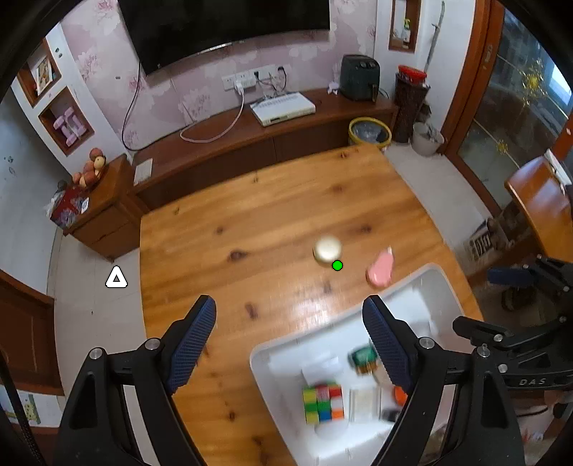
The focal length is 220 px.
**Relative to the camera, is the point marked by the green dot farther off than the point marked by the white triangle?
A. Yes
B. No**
B

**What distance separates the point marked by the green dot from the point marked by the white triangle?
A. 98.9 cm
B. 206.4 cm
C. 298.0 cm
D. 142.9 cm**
D

